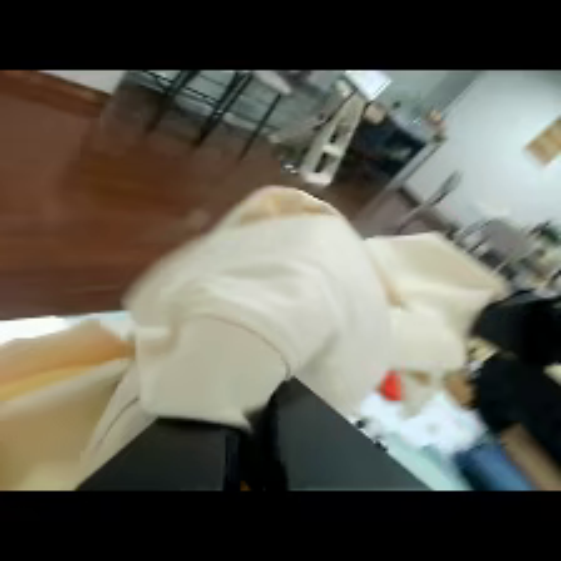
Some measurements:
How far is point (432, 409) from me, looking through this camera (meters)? Approximately 1.45 meters.
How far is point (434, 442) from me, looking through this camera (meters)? Approximately 1.34 meters.
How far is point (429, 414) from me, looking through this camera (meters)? Approximately 1.42 meters.
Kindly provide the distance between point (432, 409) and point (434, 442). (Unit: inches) It comes to 5 inches.
